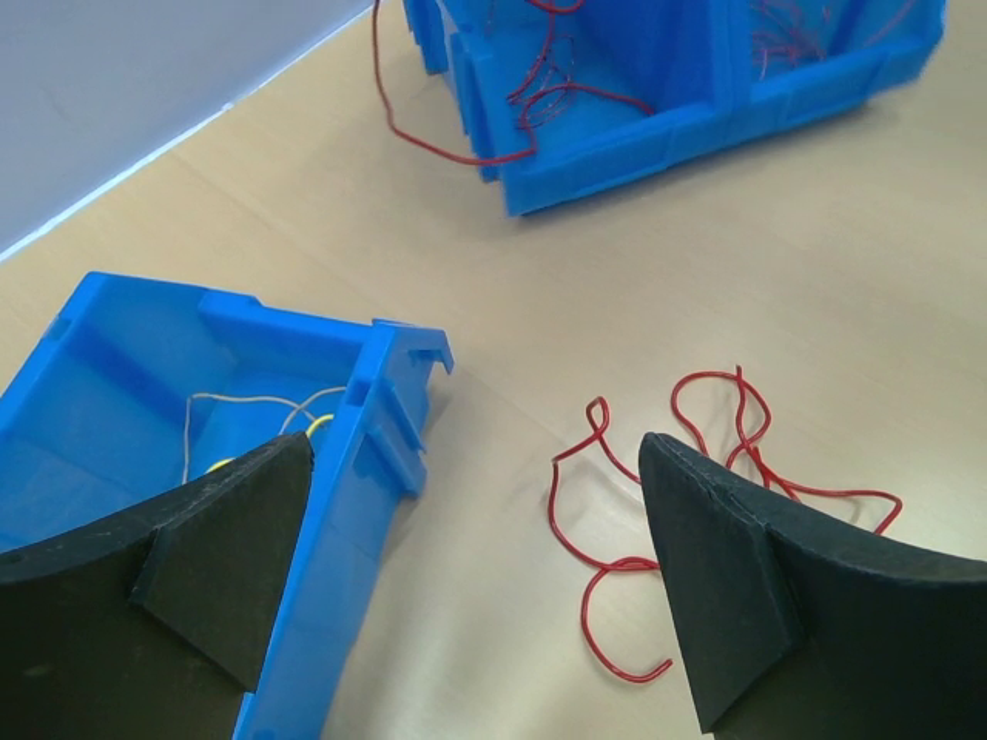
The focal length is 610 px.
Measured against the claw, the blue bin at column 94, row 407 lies left.
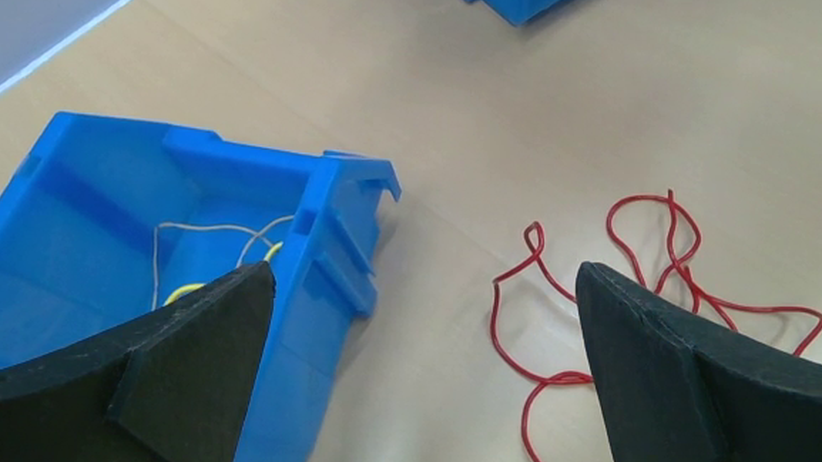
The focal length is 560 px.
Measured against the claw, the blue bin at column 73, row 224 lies left.
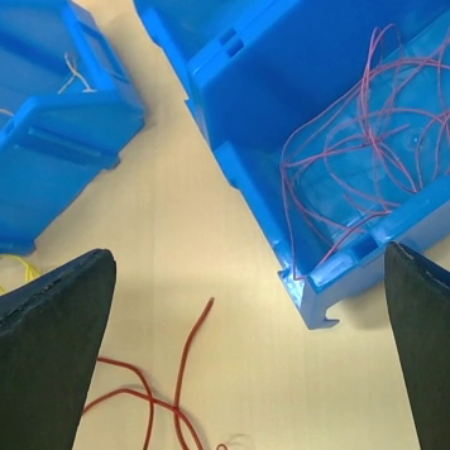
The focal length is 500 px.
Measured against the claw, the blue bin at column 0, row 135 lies left.
